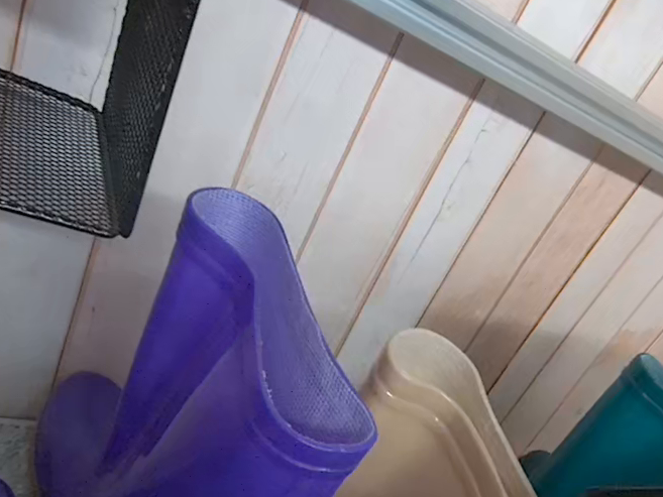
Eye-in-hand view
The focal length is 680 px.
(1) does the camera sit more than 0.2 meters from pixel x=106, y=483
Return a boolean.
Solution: True
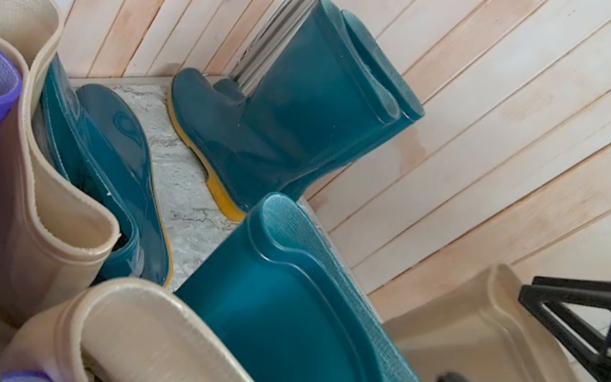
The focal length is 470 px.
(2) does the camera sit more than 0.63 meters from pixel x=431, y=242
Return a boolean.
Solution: True
